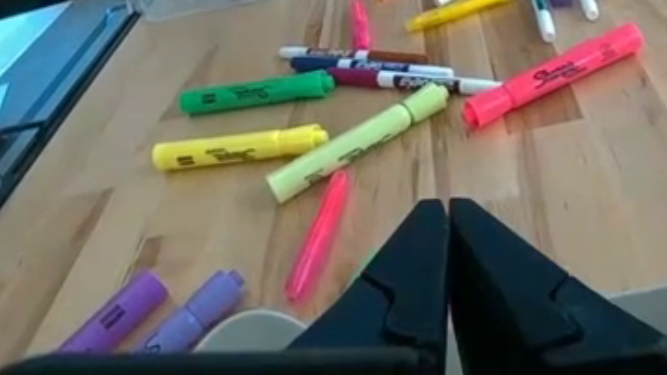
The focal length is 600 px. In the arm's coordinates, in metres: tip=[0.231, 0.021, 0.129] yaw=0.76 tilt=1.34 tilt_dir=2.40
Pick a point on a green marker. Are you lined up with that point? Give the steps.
Green marker: pixel (216, 99)
Going straight down, the gripper lands: below the picture
Gap right in the picture ≈ -0.182 m
Gap up in the picture ≈ 0.296 m
Picture right, in the arm's axes = (cos(yaw), sin(yaw)) = (cos(0.76), sin(0.76)) = (0.725, 0.689)
Picture up, in the arm's axes = (-sin(yaw), cos(yaw)) = (-0.689, 0.725)
Move = gap right · picture right + gap up · picture up = -0.182 · (0.725, 0.689) + 0.296 · (-0.689, 0.725) = (-0.336, 0.089) m
Goal = tip + move = (0.231, 0.021) + (-0.336, 0.089) = (-0.105, 0.110) m
Distance to move = √((-0.336)² + 0.089²) = 0.348 m
Lined up (within 0.02 m)? 0.348 ≥ 0.02, so no
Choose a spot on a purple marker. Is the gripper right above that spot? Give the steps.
Purple marker: pixel (210, 303)
Going straight down, the gripper lands: below the picture
Gap right in the picture ≈ -0.139 m
Gap up in the picture ≈ 0.107 m
Picture right, in the arm's axes = (cos(yaw), sin(yaw)) = (cos(0.76), sin(0.76)) = (0.725, 0.689)
Picture up, in the arm's axes = (-sin(yaw), cos(yaw)) = (-0.689, 0.725)
Move = gap right · picture right + gap up · picture up = -0.139 · (0.725, 0.689) + 0.107 · (-0.689, 0.725) = (-0.174, -0.018) m
Goal = tip + move = (0.231, 0.021) + (-0.174, -0.018) = (0.057, 0.003) m
Distance to move = √((-0.174)² + (-0.018)²) = 0.175 m
Lined up (within 0.02 m)? 0.175 ≥ 0.02, so no
